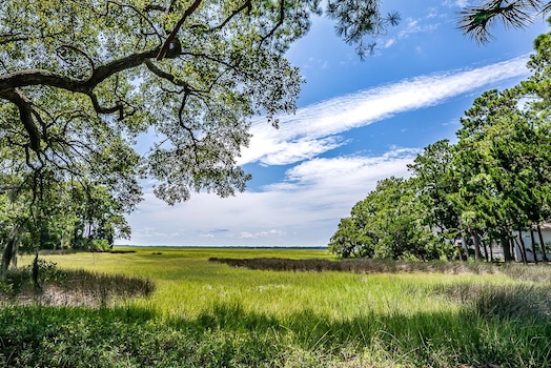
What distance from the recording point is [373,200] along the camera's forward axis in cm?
3829

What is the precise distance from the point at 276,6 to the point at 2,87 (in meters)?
5.41

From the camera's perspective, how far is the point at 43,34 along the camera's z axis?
664 cm

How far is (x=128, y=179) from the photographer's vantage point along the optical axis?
9.11m

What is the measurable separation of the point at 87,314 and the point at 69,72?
5.70m

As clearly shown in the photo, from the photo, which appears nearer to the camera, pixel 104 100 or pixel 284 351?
pixel 284 351

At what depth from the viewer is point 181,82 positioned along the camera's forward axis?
712 centimetres

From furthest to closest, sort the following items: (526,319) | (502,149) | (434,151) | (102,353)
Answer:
(434,151), (502,149), (526,319), (102,353)

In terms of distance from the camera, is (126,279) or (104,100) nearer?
(104,100)

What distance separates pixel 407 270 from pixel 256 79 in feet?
50.2

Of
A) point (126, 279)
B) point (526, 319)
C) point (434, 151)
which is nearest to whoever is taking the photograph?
point (526, 319)

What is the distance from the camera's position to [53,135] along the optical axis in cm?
826

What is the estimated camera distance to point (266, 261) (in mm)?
28261

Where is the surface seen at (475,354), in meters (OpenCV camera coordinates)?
(2.52, 2.16, 3.96)

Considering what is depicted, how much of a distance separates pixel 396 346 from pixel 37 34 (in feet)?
31.1

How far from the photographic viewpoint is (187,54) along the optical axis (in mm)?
6757

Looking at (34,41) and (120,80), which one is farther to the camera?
(120,80)

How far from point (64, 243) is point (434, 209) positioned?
1096 inches

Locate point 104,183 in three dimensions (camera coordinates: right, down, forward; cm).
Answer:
(-525, -2, 897)

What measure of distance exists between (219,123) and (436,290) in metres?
7.93

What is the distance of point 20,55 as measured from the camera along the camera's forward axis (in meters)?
7.32

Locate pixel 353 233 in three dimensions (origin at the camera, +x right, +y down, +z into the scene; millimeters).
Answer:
(9756, 6280, 38615)

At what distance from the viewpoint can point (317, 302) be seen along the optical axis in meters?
7.34
